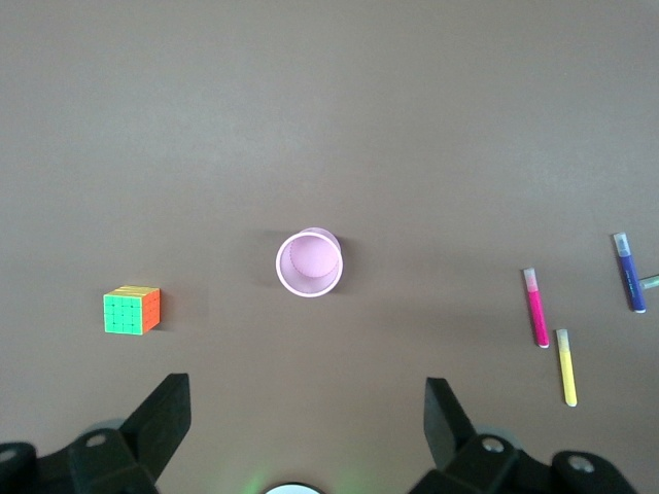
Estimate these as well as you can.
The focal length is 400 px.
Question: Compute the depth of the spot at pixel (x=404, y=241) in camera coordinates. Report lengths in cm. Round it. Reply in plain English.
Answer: From where the picture was taken, the spot at pixel (x=404, y=241) is about 63 centimetres away.

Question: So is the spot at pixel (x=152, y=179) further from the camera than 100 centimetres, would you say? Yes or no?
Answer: No.

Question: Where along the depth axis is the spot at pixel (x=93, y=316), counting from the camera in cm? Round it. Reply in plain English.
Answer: The spot at pixel (x=93, y=316) lies at roughly 67 centimetres from the camera.

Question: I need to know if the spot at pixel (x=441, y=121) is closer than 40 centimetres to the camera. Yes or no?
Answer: No.

